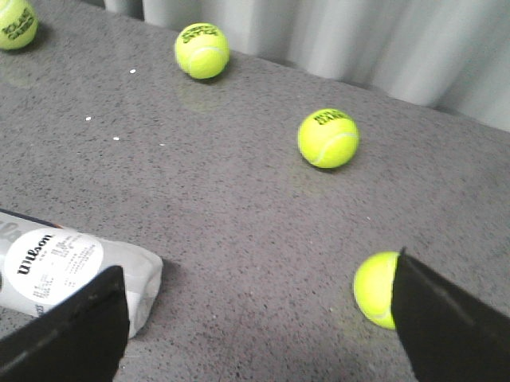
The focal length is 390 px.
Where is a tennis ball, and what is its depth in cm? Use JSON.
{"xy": [201, 47], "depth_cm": 47.8}
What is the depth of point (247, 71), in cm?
54.9
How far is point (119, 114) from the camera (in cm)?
48.0
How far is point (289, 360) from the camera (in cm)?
34.6
